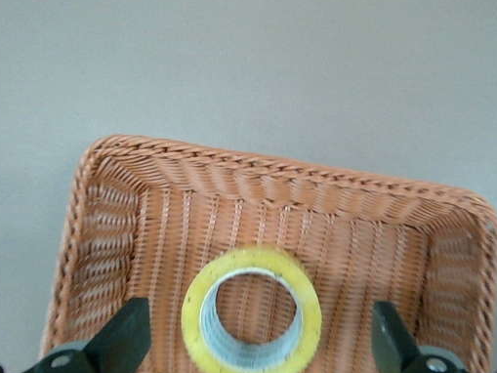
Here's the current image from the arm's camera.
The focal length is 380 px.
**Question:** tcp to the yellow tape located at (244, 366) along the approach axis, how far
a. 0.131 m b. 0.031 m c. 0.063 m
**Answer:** a.

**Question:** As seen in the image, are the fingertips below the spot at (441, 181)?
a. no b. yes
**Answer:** b.

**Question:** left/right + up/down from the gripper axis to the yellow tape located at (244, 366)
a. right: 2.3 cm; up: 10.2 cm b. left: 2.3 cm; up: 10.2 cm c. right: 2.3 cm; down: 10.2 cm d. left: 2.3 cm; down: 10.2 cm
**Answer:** d.

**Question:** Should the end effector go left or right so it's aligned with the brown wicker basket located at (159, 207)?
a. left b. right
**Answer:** a.

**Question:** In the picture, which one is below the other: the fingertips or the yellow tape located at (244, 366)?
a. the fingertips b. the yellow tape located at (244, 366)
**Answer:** b.

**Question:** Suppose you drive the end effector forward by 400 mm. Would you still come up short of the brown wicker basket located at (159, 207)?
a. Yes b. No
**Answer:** b.

